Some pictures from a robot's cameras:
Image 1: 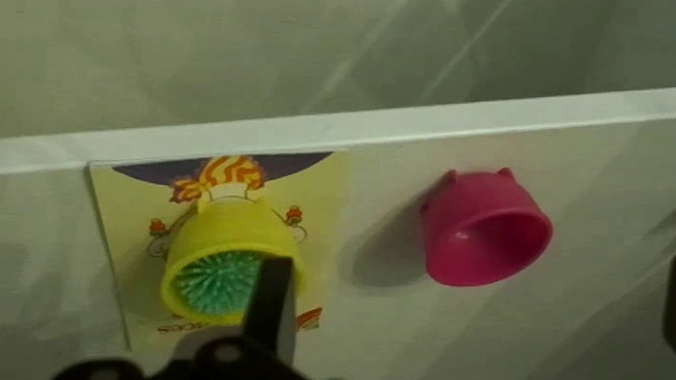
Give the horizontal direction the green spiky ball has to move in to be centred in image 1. Right
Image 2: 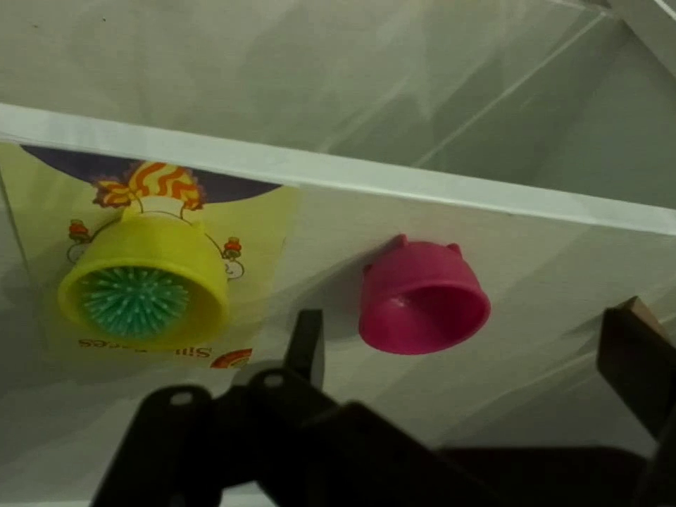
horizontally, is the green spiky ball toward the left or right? Left
